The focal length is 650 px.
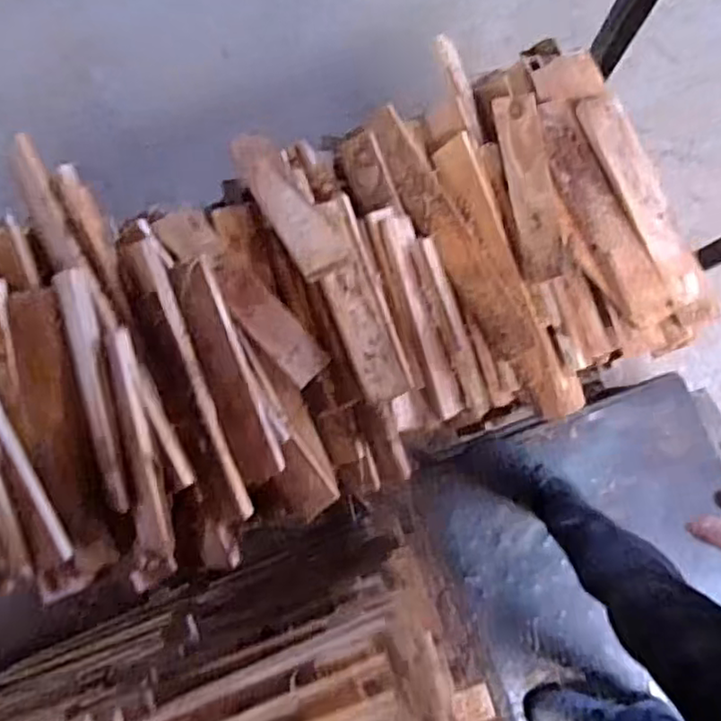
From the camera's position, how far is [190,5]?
216.8 cm

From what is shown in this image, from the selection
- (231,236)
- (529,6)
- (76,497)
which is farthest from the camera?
(529,6)

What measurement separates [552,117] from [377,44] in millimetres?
1371

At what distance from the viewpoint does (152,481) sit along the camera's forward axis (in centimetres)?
83.3

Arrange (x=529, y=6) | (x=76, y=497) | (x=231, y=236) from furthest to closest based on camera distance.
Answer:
1. (x=529, y=6)
2. (x=231, y=236)
3. (x=76, y=497)

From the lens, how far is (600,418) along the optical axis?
3.624 feet

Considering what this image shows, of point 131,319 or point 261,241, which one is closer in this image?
point 131,319

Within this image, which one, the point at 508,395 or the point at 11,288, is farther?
the point at 508,395

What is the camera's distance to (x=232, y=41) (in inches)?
87.62

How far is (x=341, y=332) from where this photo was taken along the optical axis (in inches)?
37.63

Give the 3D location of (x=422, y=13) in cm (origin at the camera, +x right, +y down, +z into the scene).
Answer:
(20.8, -115.7, 217.7)

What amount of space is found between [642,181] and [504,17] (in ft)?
4.415

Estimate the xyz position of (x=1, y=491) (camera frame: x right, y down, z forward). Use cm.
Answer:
(-45.8, 16.8, 83.3)

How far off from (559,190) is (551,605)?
67.6cm

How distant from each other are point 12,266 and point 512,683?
1.002m

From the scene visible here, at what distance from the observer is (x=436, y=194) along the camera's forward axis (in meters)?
1.068

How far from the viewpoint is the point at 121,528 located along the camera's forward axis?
866mm

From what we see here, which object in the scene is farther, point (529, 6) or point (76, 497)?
point (529, 6)

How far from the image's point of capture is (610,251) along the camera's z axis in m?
0.994

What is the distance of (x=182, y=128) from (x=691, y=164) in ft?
5.359

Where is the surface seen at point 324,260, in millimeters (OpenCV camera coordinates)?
(-48, -133, 871)

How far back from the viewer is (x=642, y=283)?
38.69 inches

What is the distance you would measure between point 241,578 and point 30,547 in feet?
2.356
